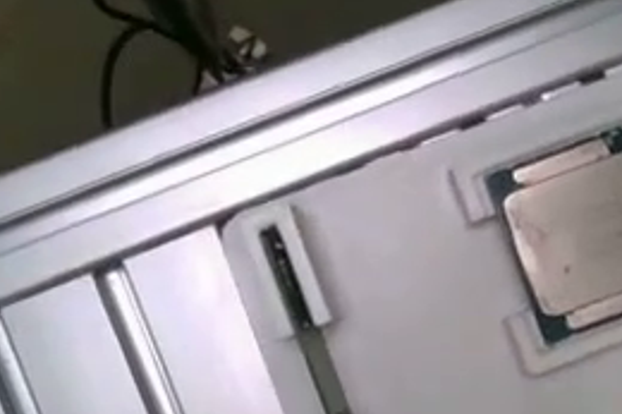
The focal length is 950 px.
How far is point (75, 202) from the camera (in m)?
0.288
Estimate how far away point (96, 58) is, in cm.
113.3
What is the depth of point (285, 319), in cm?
25.4
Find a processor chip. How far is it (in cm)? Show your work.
Pixel: (594, 252)
Endpoints: (556, 152), (616, 316)
Apparent size = √((616 − 556)² + (316 − 152)²) = 175 px
True size ≈ 5.0 cm
Depth = focal length × true size ÷ apparent size = 950 × 5.0 ÷ 175 = 27.1 cm
